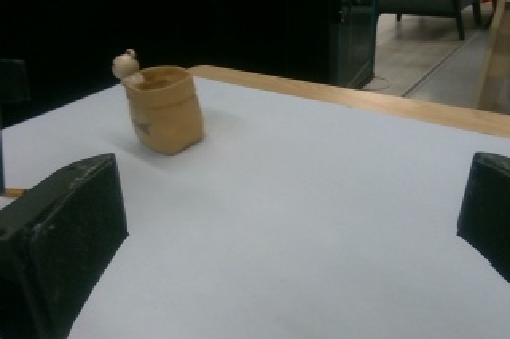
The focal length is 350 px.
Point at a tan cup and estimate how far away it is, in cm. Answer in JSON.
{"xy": [164, 112], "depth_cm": 35.5}
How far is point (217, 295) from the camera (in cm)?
22.7
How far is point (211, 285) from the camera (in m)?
0.234
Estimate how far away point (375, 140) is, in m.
0.367
